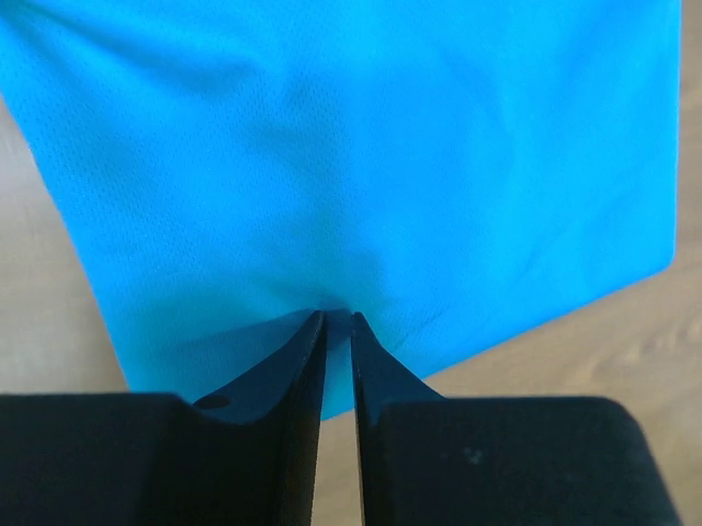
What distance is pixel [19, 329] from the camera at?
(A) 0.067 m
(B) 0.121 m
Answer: (B)
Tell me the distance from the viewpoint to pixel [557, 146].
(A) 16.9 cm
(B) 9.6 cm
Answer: (A)
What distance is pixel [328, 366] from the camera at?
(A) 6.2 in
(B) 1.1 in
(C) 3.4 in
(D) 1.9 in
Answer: (A)
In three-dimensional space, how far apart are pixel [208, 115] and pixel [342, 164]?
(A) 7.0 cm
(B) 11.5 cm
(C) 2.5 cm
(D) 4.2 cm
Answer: (D)
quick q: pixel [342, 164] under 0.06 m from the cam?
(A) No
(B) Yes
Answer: (A)
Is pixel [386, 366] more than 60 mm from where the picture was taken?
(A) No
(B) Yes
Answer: (B)
